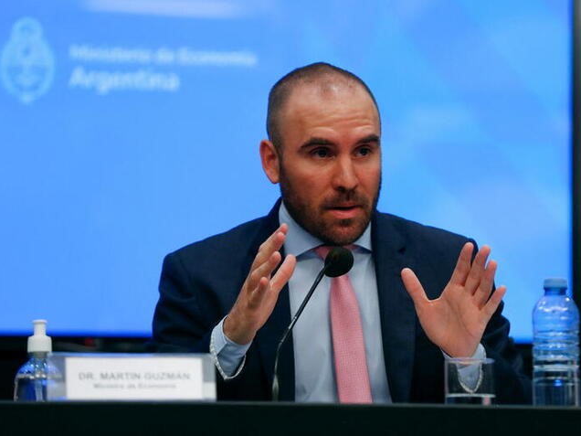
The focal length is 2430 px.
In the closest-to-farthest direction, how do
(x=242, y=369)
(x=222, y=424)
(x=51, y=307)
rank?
1. (x=222, y=424)
2. (x=242, y=369)
3. (x=51, y=307)

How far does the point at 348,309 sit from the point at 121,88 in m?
1.81

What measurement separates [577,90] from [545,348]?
2.11 m

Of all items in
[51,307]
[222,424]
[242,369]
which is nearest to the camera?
[222,424]

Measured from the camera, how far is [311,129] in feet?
20.3

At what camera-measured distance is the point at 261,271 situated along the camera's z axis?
5.10 meters

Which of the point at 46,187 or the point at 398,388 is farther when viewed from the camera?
the point at 46,187

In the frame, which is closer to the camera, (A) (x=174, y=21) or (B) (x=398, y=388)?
(B) (x=398, y=388)

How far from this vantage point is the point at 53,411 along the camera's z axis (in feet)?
11.5

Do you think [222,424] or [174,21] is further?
[174,21]

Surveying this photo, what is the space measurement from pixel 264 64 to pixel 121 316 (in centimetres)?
90

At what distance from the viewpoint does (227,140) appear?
7.61 meters

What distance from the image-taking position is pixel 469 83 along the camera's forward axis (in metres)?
7.85

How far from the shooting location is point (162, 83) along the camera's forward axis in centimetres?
754

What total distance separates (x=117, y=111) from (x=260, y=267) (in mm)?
2503

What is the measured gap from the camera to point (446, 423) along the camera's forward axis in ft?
11.6

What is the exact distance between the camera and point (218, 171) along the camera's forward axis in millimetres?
7603

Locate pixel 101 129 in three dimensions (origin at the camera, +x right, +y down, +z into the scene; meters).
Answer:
(-0.58, -0.27, 7.53)

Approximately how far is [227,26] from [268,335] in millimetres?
1897

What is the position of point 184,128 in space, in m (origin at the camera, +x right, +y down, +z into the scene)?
(-0.33, -0.28, 7.60)

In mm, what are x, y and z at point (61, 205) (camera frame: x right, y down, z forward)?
(-705, -39, 7503)

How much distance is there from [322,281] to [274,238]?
3.02ft

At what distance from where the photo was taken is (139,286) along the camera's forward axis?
7.53 meters
